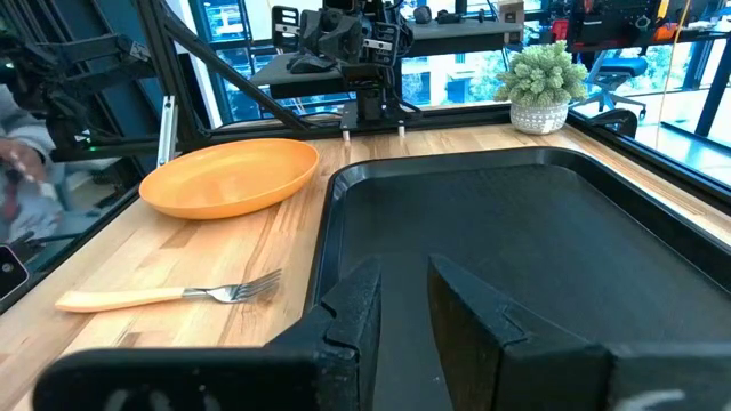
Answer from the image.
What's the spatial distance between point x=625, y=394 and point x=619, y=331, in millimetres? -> I'd say 290 millimetres.
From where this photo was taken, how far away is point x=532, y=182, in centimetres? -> That's 49.1 centimetres.
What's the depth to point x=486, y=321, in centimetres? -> 6.7 centimetres from the camera.
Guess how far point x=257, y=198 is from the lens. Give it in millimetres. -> Estimated at 457 millimetres.
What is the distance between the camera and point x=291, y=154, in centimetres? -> Somewhere near 60.0 centimetres.
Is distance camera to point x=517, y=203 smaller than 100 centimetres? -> Yep
